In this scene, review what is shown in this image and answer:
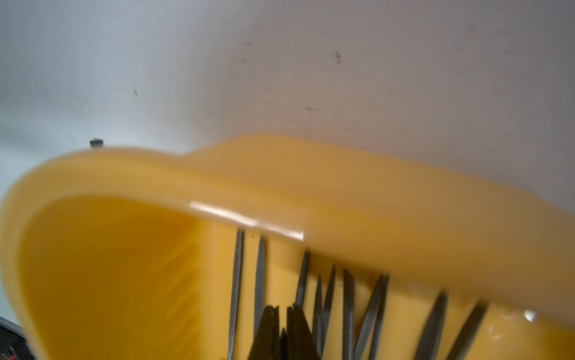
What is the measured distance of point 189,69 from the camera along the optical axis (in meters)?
0.093

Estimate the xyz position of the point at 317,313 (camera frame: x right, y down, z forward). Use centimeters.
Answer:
(1.4, 5.9, 11.5)

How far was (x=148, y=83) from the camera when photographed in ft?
0.327

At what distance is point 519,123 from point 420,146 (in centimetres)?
2.6

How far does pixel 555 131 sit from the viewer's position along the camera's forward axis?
0.237 ft

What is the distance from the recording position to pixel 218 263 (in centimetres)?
12.2

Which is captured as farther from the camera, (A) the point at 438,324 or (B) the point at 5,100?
(B) the point at 5,100

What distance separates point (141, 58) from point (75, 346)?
3.83 inches

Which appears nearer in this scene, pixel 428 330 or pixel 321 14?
pixel 321 14

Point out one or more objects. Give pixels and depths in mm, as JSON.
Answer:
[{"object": "file blades", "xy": [348, 303], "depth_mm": 108}]

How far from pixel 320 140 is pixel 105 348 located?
103 millimetres

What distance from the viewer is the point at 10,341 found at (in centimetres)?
25.1

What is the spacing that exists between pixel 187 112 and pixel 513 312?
5.64 inches

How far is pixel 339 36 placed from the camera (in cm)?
7.7

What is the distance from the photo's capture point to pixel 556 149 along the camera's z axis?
74 mm

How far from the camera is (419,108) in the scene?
0.257 ft

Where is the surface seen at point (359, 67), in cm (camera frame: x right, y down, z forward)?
(2.3, -3.3, 7.8)
